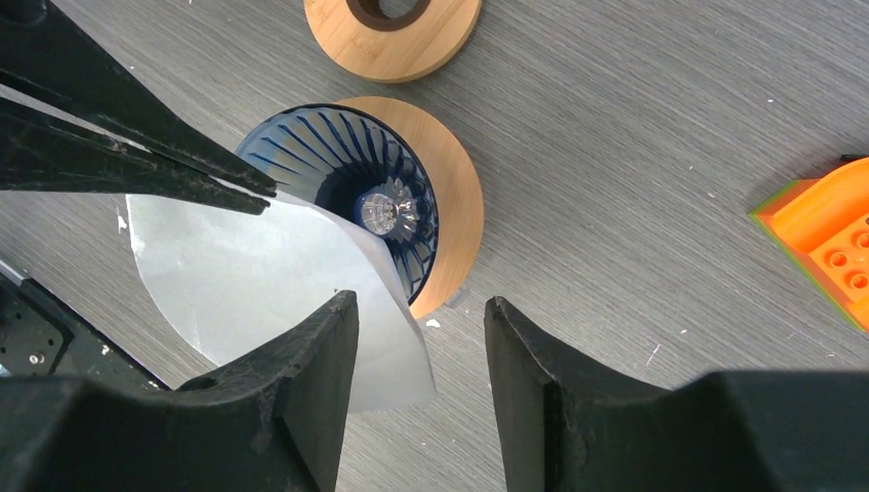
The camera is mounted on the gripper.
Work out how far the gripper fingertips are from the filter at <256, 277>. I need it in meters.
0.056
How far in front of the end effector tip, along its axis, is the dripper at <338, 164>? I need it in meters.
0.091
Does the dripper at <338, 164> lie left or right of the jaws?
left
